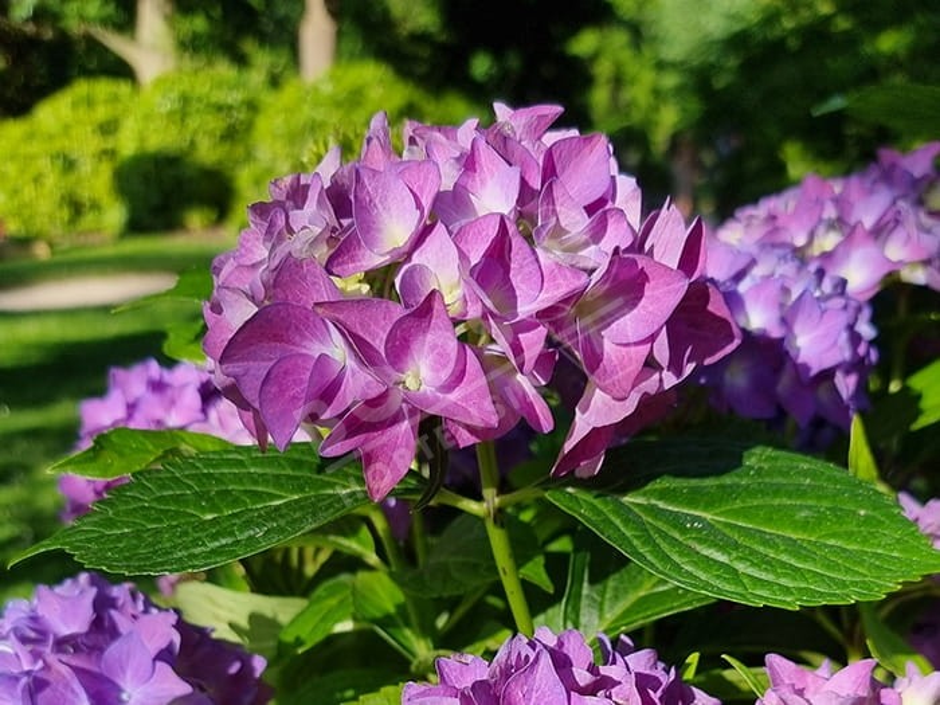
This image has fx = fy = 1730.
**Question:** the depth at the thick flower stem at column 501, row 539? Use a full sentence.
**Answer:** The thick flower stem at column 501, row 539 is at a depth of 48 centimetres.

